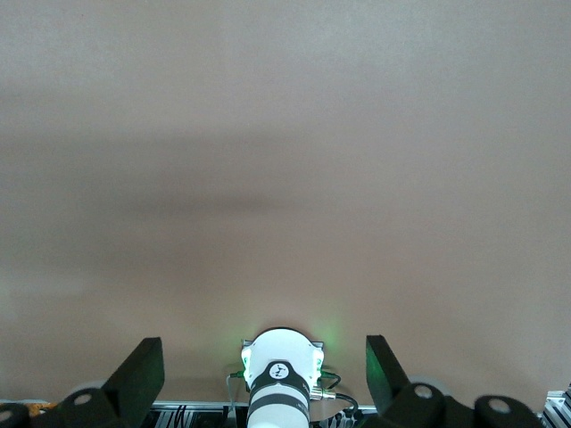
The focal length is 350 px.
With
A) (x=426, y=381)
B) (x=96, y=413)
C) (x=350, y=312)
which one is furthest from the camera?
(x=426, y=381)

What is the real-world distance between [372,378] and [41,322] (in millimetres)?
935

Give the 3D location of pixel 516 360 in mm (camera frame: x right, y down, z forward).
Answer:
(529, 337, 792)

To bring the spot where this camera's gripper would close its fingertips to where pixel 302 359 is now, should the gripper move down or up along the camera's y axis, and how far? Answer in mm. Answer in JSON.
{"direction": "down", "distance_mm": 243}

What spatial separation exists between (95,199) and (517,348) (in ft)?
3.19

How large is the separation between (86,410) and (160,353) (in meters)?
0.05

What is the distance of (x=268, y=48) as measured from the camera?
1.858 ft

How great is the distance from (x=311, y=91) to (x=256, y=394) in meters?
0.56

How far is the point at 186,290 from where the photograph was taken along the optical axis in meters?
0.76

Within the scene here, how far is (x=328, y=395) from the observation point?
31.95 inches

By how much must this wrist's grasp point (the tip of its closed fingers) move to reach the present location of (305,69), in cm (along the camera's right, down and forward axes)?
(4.1, -30.3, 41.3)

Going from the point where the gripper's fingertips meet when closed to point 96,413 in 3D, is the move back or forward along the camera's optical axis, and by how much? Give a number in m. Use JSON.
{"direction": "back", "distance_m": 0.068}

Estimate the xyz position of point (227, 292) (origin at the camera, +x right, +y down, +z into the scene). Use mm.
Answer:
(-131, 170, 756)

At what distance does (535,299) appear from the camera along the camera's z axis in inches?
28.61

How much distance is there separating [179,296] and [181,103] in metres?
0.41

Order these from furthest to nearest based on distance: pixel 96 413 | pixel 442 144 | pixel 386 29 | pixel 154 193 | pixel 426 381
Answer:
pixel 426 381, pixel 154 193, pixel 442 144, pixel 386 29, pixel 96 413

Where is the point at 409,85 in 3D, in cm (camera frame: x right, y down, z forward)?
(20.6, -22.0, 57.8)

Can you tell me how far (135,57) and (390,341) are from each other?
0.78m

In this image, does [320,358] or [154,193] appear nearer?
[154,193]

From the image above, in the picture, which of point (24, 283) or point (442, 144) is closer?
point (442, 144)

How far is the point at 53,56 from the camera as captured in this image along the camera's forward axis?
0.58 metres

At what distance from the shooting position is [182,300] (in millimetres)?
769

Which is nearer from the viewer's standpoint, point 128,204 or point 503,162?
point 503,162

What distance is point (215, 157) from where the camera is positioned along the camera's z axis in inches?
25.20

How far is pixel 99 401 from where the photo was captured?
10.2 cm

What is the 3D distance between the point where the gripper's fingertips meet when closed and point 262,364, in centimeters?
59.8

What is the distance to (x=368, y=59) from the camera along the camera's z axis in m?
0.57
